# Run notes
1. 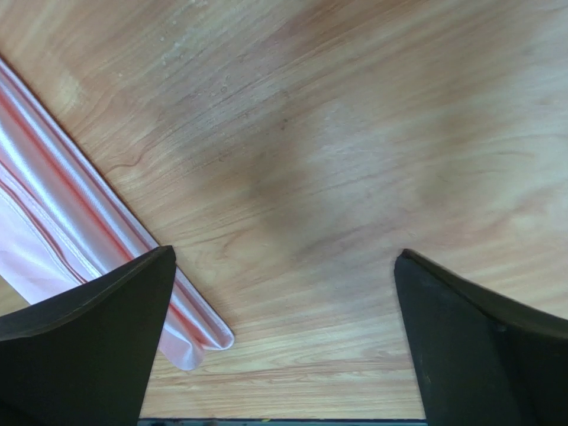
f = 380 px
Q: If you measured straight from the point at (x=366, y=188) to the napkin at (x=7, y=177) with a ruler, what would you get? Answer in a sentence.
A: I get 23.0 cm.
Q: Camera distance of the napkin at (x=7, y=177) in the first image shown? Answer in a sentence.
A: Its depth is about 24.5 cm.
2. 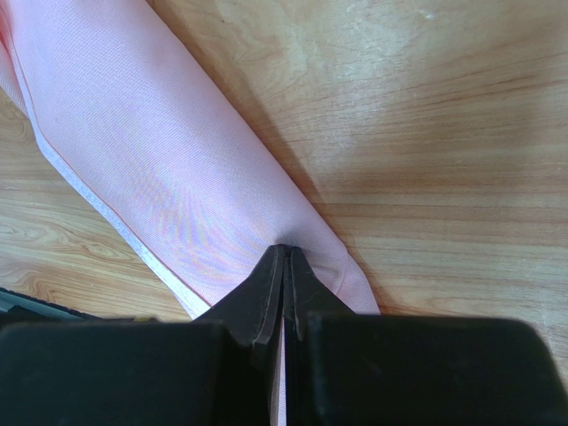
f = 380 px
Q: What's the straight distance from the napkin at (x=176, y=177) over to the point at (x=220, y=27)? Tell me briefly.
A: About 5.9 cm apart.
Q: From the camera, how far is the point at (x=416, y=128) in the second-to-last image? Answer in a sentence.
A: The camera is 14.6 cm from the point at (x=416, y=128) in the second-to-last image.
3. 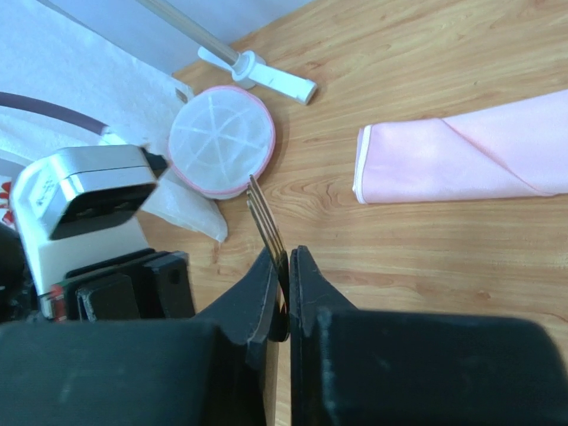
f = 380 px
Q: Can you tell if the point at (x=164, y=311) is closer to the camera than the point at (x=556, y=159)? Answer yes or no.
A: Yes.
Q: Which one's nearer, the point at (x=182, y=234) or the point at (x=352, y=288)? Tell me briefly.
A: The point at (x=352, y=288).
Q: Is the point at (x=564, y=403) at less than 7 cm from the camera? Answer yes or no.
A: Yes.
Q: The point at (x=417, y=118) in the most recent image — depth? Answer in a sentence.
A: It's about 41.1 cm away.
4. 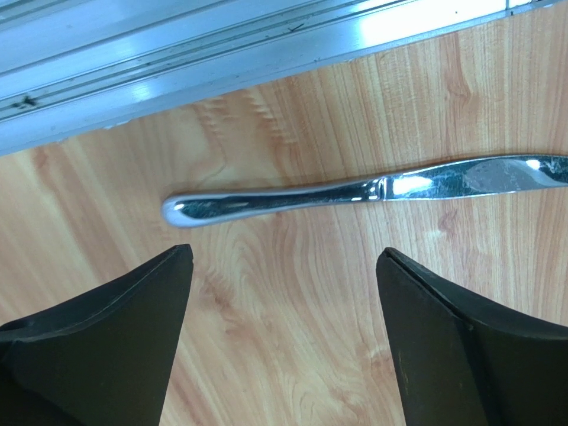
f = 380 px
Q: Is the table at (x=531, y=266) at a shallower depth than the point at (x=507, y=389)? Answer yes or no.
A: No.
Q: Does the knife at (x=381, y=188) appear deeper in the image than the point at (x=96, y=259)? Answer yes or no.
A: No.
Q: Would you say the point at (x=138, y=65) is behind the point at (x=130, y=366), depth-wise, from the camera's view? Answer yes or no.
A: Yes.
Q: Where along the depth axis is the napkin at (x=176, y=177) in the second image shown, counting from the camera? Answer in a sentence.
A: The depth is 15.1 cm.
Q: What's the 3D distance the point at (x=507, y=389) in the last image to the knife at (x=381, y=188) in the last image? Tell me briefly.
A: approx 10.8 cm
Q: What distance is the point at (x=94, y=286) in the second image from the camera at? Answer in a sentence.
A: I'd estimate 27.7 cm.
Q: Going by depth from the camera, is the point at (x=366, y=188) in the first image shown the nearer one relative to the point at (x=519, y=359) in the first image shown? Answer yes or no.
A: No.
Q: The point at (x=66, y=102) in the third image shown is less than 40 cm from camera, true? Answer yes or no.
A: No.
